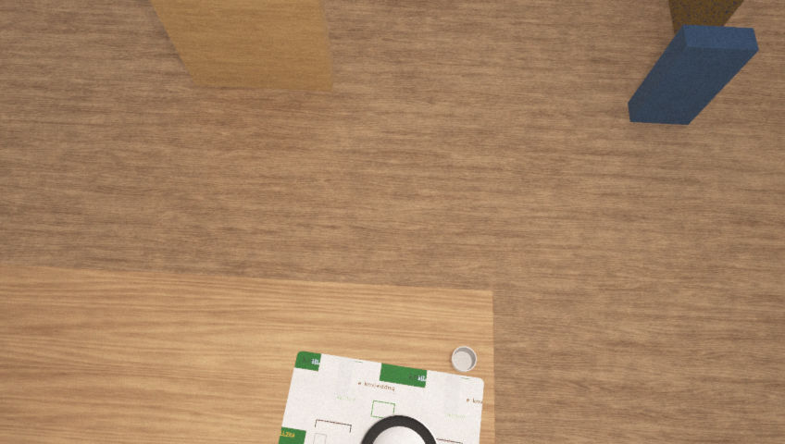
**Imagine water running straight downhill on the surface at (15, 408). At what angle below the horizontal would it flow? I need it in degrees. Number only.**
0

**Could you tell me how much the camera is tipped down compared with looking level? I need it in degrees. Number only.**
68

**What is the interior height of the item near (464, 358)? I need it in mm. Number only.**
38

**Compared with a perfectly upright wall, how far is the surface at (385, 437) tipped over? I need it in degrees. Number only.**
89

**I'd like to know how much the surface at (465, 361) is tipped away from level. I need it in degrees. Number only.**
1

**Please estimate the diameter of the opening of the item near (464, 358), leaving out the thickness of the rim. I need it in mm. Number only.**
46

